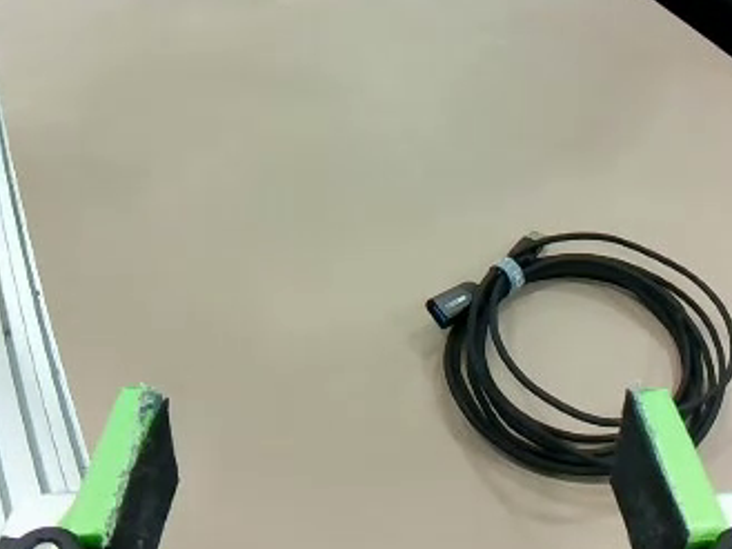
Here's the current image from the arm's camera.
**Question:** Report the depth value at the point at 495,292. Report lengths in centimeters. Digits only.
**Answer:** 43.9

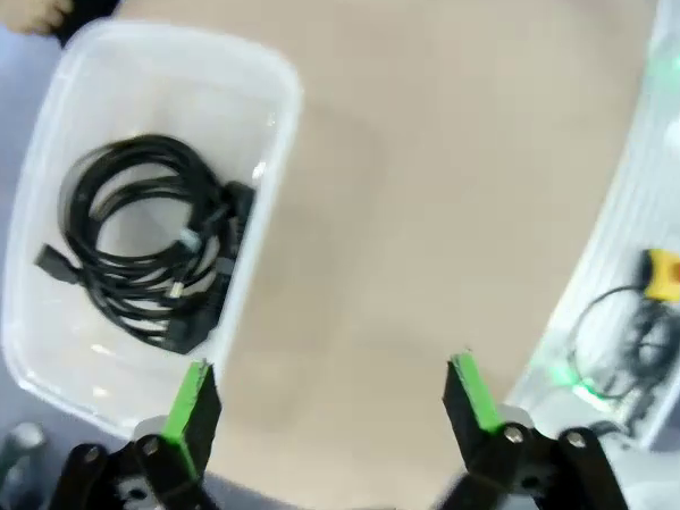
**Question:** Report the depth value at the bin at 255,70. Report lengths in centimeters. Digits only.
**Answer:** 28.9

